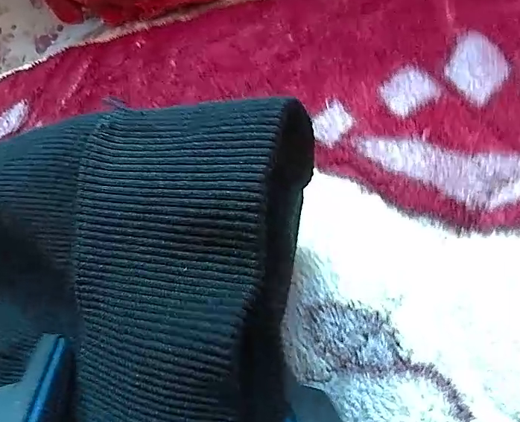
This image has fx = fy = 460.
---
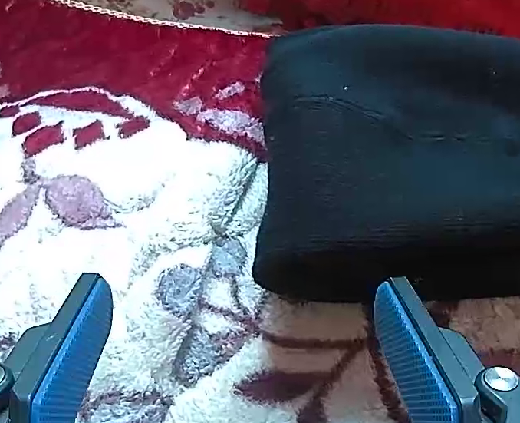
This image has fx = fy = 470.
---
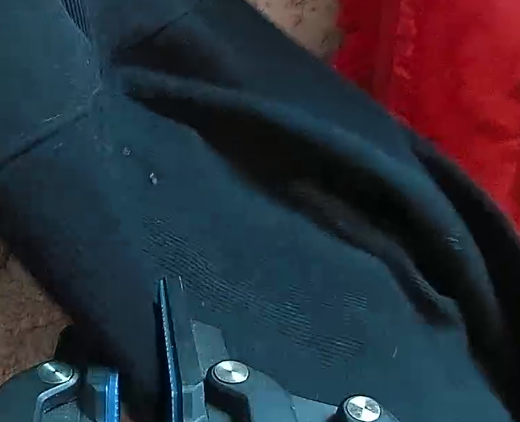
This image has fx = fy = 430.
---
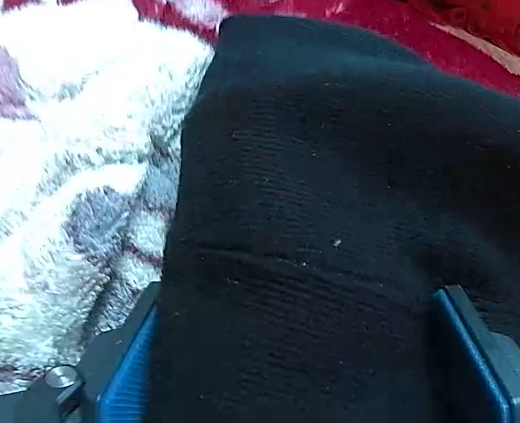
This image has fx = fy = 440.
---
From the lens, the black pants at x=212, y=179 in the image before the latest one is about 17.8 cm away.
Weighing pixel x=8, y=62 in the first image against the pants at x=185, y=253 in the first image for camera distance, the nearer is the pants at x=185, y=253 in the first image.
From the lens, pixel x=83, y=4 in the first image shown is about 33.6 cm away.
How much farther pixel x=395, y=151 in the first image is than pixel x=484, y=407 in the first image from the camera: 4.4 cm.
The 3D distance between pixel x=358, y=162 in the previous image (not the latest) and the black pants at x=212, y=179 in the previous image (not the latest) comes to 7.2 cm.
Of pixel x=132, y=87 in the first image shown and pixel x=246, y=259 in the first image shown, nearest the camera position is pixel x=246, y=259 in the first image shown.
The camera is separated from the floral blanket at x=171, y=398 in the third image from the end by 18.1 cm.
